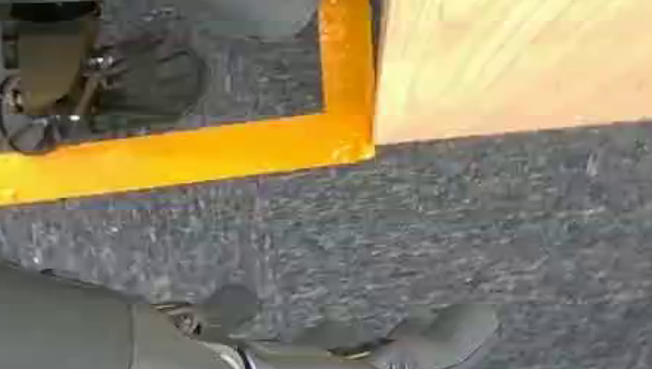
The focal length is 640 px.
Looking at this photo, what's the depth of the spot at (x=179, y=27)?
approximately 77 centimetres
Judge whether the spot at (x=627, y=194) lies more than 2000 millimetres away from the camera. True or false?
false
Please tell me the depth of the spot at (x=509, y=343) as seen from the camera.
approximately 76 centimetres
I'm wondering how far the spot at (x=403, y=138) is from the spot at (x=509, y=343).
approximately 27 centimetres
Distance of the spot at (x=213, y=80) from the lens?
approximately 77 centimetres
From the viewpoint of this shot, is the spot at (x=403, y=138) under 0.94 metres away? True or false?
true
